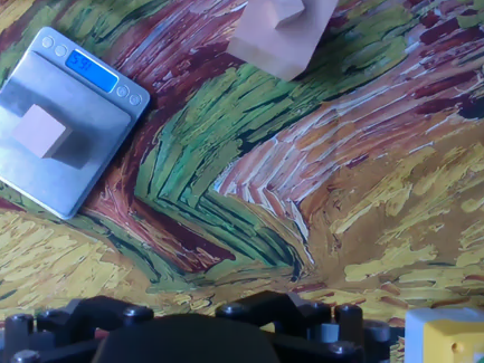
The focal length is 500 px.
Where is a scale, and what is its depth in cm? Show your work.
Position in the image: (67, 107)
Edge pixels: (13, 187), (98, 60)
Size in pixels = √((98 - 13)² + (187 - 60)²) = 153 px
True size ≈ 12.4 cm
Depth = focal length · true size / size in pixels = 500 · 12.4 / 153 = 40.5 cm
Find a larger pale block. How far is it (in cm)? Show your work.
Position in the image: (277, 48)
Edge pixels: (246, 7), (317, 41)
Size in pixels = √((317 - 246)² + (41 - 7)²) = 79 px
True size ≈ 5.7 cm
Depth = focal length · true size / size in pixels = 500 · 5.7 / 79 = 36.1 cm
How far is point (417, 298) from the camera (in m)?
0.424
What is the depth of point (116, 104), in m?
0.413
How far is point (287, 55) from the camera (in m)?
0.365
